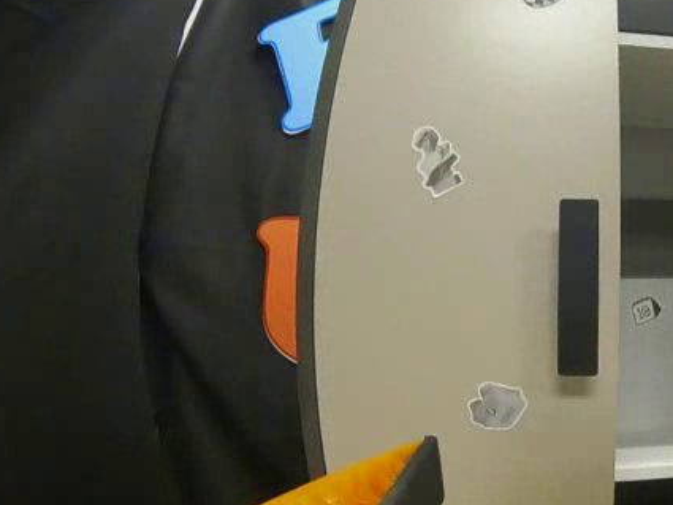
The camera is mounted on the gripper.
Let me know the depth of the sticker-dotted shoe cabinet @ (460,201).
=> Close to 37.9 cm.
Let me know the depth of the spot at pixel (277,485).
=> Close to 90.6 cm.
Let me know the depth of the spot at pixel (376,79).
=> Close to 41.1 cm.
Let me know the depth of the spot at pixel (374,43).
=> Close to 41.6 cm.
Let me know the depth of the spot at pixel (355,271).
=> Close to 40.7 cm.
